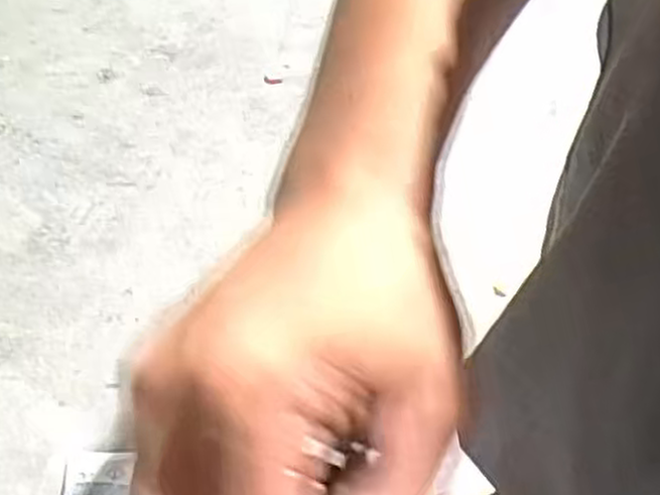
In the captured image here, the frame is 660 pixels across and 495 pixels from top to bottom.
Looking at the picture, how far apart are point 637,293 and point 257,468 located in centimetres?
14.1

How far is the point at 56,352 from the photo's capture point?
1.851 ft

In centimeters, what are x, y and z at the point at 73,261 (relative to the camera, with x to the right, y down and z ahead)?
(-20.7, 1.2, 61.6)

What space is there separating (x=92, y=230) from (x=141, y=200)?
5.6cm

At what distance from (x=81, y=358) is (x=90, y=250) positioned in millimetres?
102

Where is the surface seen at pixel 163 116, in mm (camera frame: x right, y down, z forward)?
(-160, -123, 746)

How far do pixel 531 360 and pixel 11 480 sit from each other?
0.367 metres

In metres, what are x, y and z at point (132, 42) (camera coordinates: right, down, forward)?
(-0.205, -0.209, 0.812)

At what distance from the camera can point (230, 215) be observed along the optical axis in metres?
0.683

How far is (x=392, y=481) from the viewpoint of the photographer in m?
0.189

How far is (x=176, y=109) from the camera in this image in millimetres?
755

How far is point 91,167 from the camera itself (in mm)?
688

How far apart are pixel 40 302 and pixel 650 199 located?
18.83 inches

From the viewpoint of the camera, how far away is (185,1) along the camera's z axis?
0.878 m

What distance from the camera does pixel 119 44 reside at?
0.804 meters

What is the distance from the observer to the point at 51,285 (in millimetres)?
600

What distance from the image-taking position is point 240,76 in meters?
0.807
